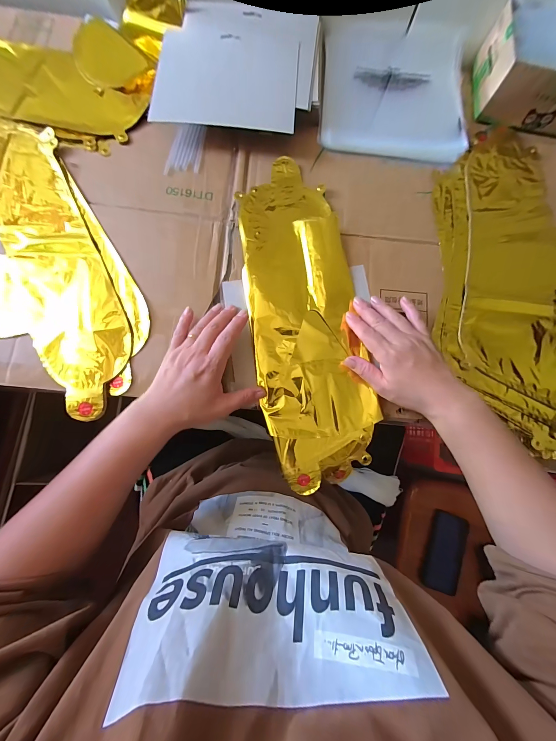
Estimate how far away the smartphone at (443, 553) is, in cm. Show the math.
Opposite edges: (454, 514), (435, 591)
Actual span parallel to the image plane ≈ 17.4 cm
Span in the image = √((454 - 435)² + (591 - 514)²) = 79 px
Focal length ≈ 270 px
Distance = focal length × actual span / span in the image = 270 × 17.4 / 79 = 59.5 cm
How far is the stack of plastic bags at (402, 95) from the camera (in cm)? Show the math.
Opposite edges: (322, 97), (462, 97)
Actual span parallel to the image plane ≈ 21.0 cm
Span in the image = 462 - 322 = 140 px
Distance = focal length × actual span / span in the image = 270 × 21.0 / 140 = 40.5 cm
